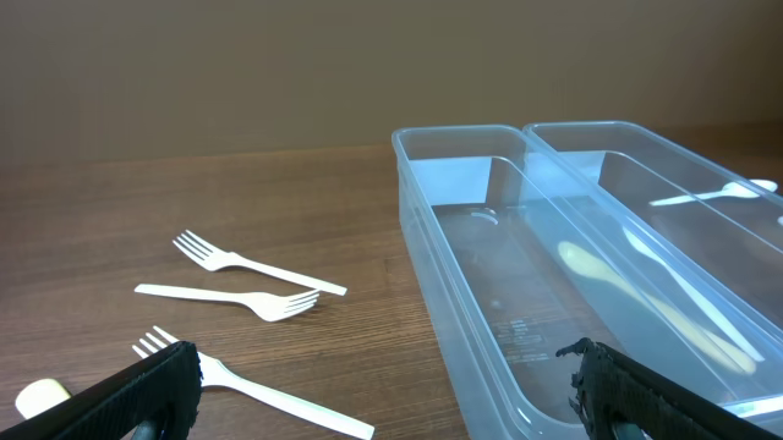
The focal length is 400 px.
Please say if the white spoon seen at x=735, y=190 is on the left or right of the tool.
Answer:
That's right.
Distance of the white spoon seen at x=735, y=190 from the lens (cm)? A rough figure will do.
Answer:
Roughly 32 centimeters.
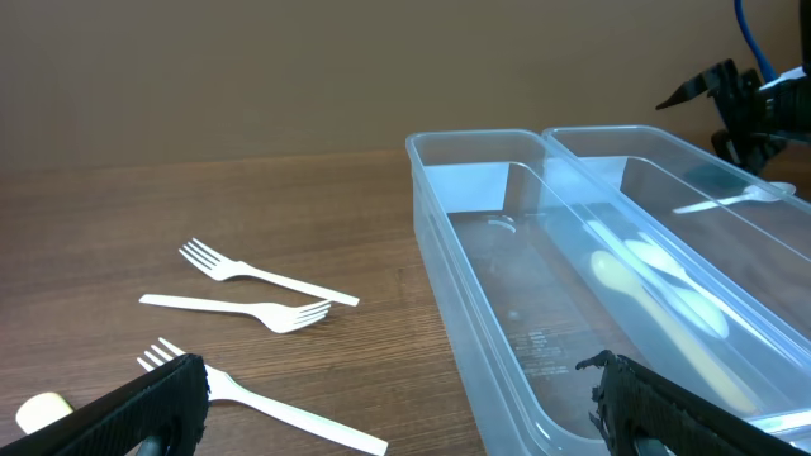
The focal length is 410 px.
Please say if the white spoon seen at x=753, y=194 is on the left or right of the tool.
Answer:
That's right.
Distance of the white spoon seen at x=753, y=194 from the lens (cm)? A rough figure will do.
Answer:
Roughly 32 centimeters.
